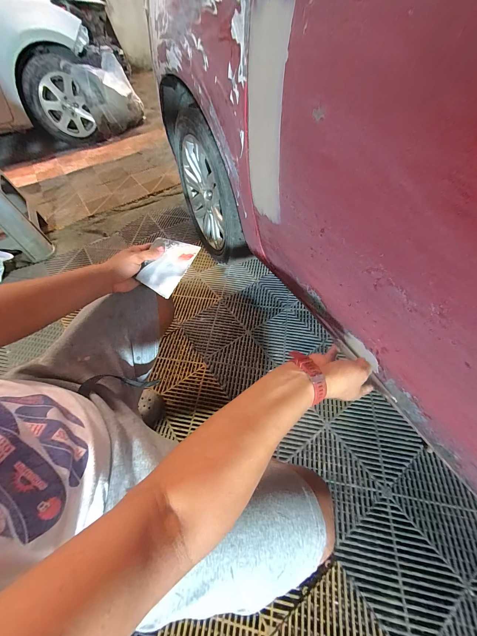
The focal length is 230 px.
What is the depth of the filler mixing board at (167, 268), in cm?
49.1
